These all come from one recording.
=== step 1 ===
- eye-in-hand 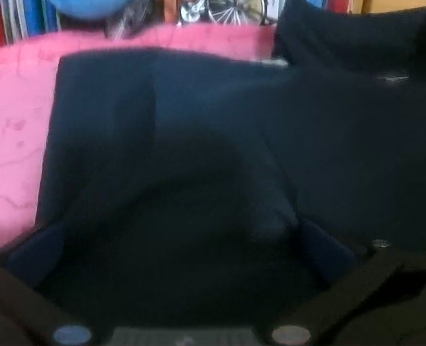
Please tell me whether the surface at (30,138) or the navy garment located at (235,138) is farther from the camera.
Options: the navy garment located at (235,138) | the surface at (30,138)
the surface at (30,138)
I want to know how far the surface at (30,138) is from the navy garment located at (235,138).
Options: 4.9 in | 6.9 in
4.9 in
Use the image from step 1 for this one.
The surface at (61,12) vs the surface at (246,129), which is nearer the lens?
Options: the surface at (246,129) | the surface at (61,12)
the surface at (246,129)
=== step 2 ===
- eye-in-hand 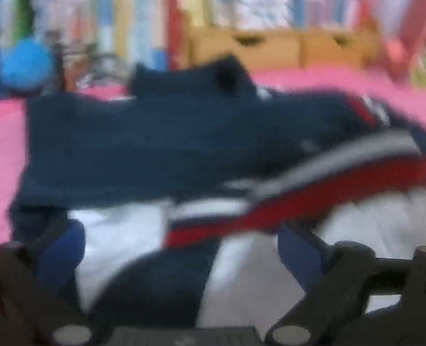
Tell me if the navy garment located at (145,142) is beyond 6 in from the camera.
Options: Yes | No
Yes
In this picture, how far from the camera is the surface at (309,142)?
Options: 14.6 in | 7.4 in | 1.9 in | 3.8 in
14.6 in
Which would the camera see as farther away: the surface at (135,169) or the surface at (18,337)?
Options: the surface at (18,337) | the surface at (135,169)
the surface at (135,169)
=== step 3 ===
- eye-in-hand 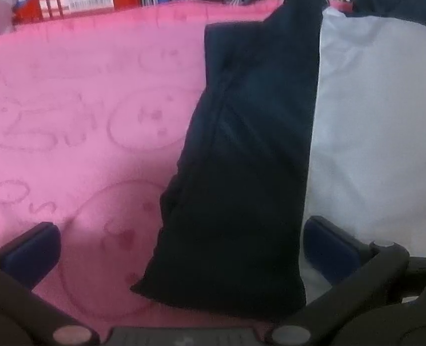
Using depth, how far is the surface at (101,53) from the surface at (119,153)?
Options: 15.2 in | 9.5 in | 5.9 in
5.9 in
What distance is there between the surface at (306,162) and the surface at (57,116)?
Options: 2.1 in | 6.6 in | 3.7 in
6.6 in
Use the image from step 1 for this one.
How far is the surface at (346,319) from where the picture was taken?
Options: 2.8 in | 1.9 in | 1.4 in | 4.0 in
2.8 in
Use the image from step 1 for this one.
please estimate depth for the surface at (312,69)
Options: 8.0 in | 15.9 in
8.0 in
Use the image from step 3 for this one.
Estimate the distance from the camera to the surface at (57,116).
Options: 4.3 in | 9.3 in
9.3 in
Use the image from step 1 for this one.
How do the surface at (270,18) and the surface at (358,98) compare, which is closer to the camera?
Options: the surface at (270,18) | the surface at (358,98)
the surface at (358,98)
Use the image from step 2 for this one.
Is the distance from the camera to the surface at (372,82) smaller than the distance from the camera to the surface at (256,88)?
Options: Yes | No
No
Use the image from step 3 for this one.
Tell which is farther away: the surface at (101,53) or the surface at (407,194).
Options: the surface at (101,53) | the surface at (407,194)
the surface at (101,53)
